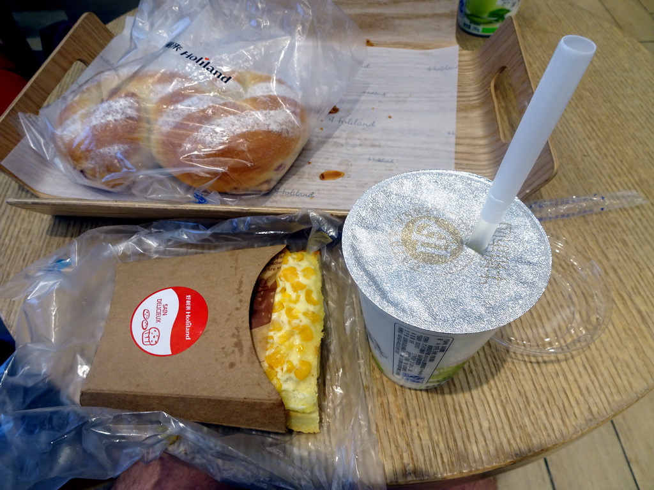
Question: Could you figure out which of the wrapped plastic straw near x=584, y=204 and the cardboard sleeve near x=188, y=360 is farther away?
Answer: The wrapped plastic straw is the farther one.

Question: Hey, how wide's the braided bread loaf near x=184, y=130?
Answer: I'd say 8.2 cm.

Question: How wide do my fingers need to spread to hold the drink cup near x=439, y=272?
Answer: I'd put it at 9.9 cm.

